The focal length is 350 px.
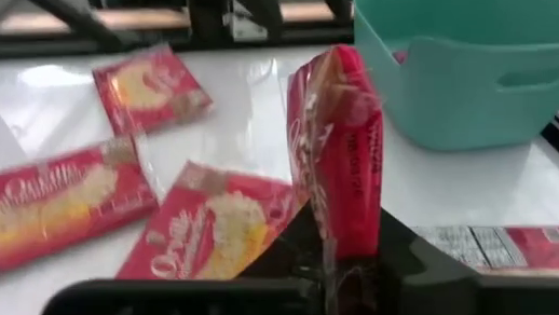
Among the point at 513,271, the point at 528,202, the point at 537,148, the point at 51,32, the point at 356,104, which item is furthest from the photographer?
the point at 51,32

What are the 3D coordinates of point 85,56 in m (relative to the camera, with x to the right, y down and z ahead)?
(-0.269, -0.141, 0.493)

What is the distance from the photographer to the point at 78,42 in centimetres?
49.7

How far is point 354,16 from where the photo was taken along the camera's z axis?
1.430ft

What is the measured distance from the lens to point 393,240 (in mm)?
72

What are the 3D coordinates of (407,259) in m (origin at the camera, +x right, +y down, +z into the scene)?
(0.024, 0.019, 0.064)

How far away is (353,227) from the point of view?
0.072 meters

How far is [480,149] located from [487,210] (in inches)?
3.24

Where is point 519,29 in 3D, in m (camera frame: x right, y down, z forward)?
(0.276, -0.147, 0.380)

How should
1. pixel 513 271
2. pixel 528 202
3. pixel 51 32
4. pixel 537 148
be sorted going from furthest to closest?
1. pixel 51 32
2. pixel 537 148
3. pixel 528 202
4. pixel 513 271

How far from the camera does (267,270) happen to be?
0.062m

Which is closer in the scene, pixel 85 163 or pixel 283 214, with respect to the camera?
pixel 283 214

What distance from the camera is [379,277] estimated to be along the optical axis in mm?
67

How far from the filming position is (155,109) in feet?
1.245

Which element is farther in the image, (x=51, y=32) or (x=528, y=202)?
(x=51, y=32)

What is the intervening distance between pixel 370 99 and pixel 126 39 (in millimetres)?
494

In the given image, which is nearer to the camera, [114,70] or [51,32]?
[114,70]

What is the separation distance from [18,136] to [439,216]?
0.414 meters

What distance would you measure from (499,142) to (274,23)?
0.269 meters

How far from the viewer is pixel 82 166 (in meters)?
0.314

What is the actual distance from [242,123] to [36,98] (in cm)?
25.1

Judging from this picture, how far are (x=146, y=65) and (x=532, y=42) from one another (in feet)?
1.490

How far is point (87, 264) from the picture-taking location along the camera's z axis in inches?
10.15
